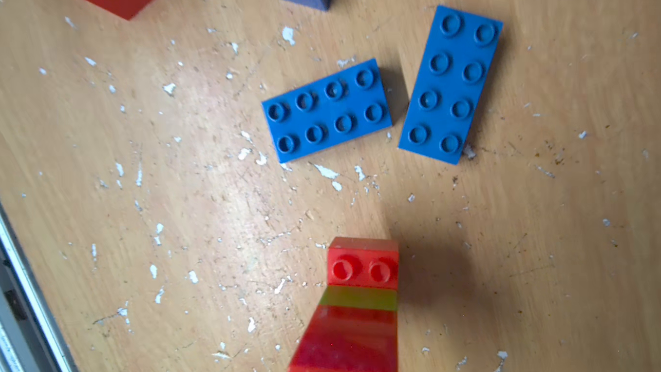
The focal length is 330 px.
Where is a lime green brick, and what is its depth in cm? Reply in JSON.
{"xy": [361, 298], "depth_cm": 13.1}
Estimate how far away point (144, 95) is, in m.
0.200
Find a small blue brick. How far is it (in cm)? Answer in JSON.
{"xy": [462, 36], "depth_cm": 15.2}
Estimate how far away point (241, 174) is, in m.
0.201
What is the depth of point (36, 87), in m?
0.210
